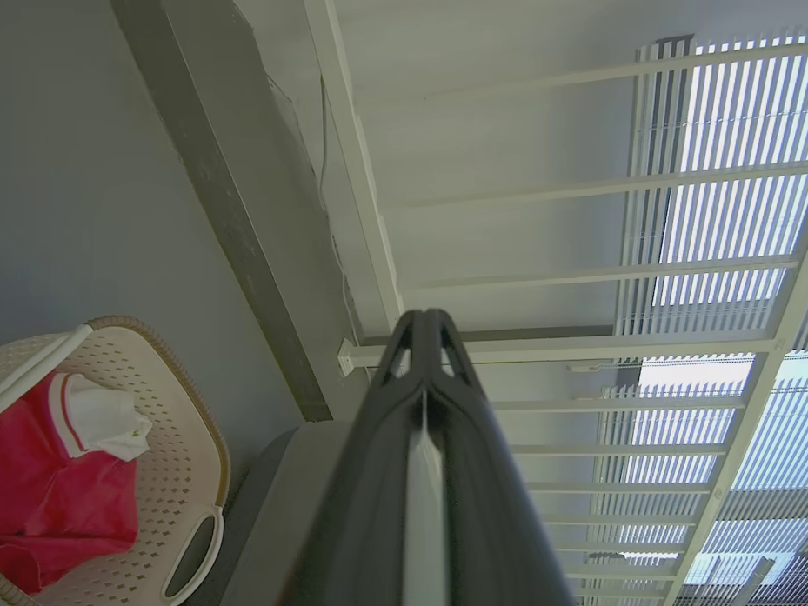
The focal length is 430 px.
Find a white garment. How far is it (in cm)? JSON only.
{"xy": [102, 424], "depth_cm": 40.5}
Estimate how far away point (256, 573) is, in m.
0.56
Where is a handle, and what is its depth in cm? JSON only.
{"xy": [214, 514], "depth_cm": 48.8}
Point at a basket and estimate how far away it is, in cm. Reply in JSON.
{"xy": [114, 594], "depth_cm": 40.4}
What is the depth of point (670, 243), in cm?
84.8
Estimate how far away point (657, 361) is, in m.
1.03
